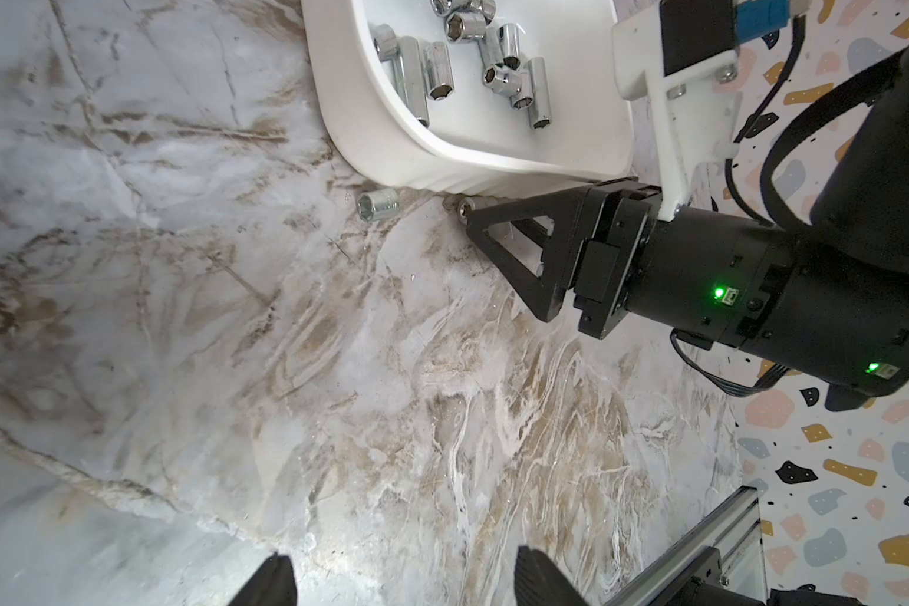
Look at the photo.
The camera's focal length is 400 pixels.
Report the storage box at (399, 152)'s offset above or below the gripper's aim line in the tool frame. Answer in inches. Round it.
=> 3in up
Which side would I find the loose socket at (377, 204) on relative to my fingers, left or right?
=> Left
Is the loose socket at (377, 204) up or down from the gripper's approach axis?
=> Up
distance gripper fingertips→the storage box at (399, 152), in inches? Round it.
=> 7in
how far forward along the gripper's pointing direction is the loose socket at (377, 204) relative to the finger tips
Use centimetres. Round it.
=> 17cm
